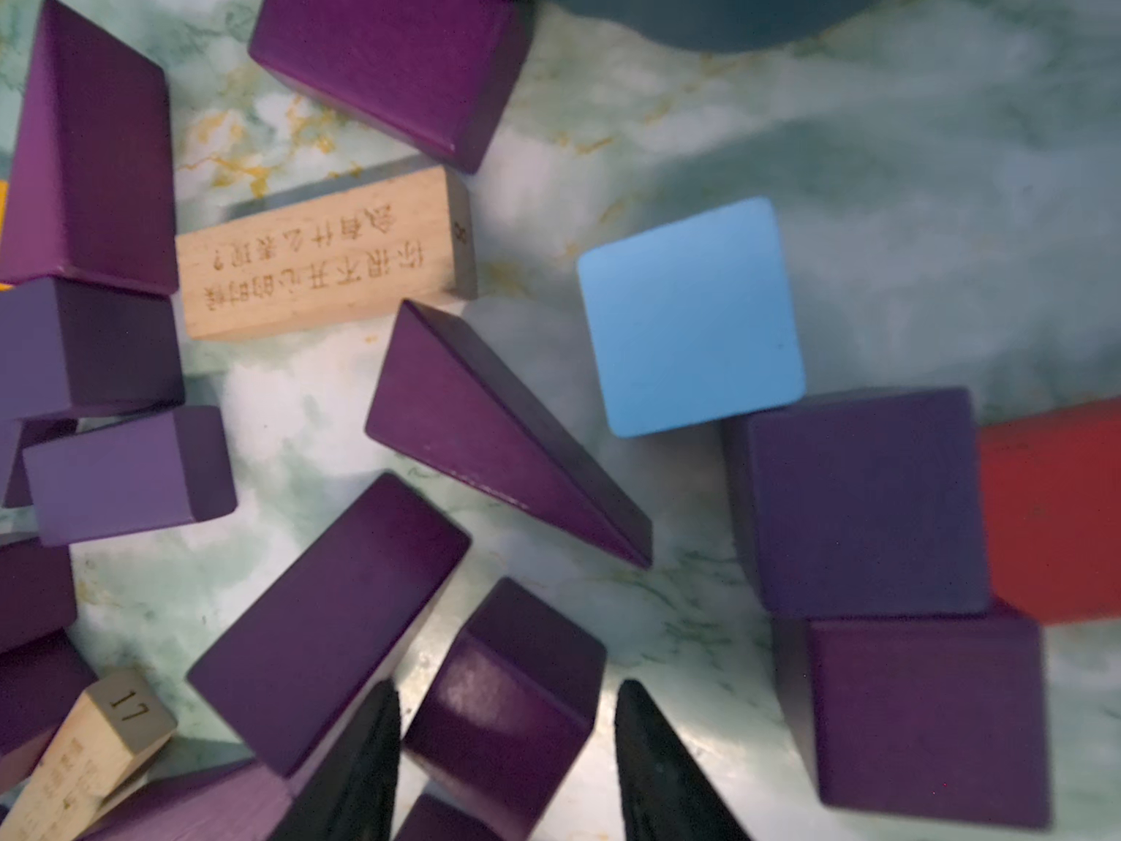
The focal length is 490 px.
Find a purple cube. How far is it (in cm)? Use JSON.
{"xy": [509, 699], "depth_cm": 9.0}
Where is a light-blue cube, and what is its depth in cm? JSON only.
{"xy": [692, 315], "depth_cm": 8.0}
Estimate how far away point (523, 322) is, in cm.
11.7
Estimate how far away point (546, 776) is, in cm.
9.0
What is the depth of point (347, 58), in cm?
11.1
